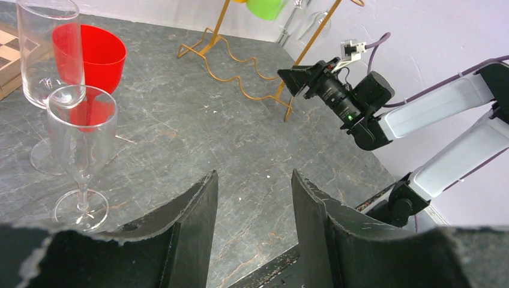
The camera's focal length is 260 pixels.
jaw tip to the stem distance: 0.27 m.
